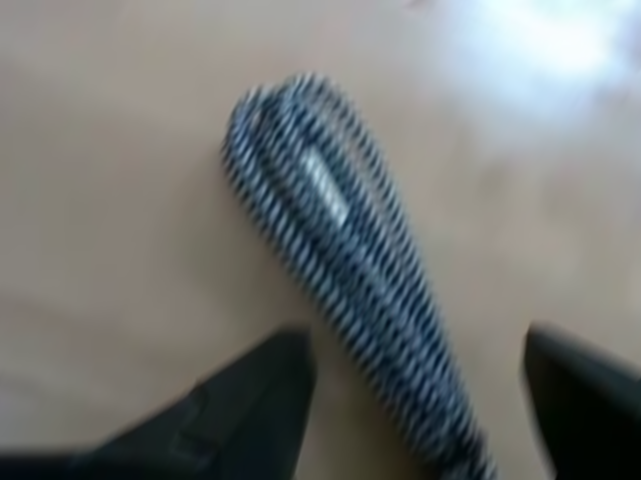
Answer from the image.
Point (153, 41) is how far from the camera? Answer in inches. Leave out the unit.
5.5
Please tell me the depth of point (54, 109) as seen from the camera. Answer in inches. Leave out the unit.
5.0
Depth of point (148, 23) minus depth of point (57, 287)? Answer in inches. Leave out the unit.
1.1
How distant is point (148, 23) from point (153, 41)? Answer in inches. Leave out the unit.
0.2
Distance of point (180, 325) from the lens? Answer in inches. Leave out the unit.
4.6
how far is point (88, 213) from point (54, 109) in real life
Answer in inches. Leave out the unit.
1.1
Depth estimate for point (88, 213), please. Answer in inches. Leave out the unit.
4.8
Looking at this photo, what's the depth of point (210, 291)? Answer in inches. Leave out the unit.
4.7
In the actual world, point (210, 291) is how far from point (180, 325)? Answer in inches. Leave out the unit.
0.4
